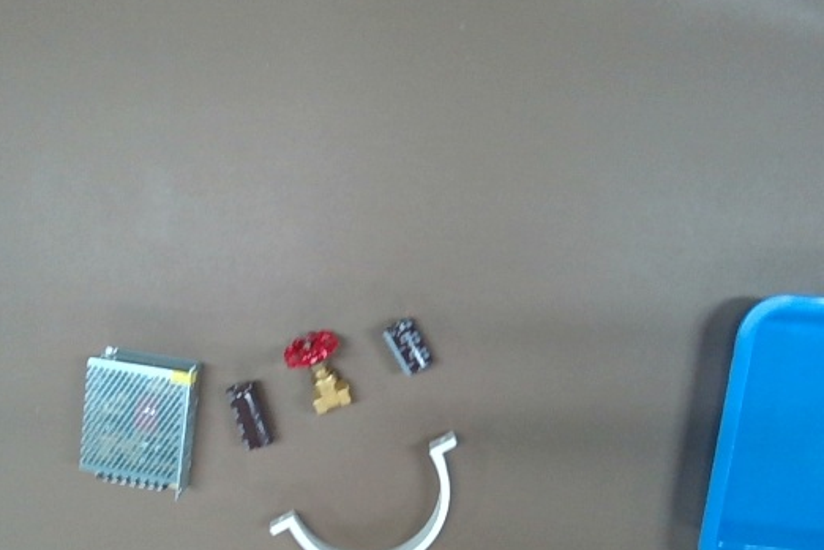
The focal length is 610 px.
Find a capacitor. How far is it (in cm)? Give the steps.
Pixel: (251, 413)
Edges: (239, 382), (261, 446)
Apparent size = sqrt((261 - 239)^2 + (446 - 382)^2) = 68 px
True size ≈ 6.4 cm
Depth = focal length * true size / apparent size = 610 * 6.4 / 68 = 57.4 cm
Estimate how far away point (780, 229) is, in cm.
53.8
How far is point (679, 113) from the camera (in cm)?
53.2
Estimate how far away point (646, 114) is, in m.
0.53
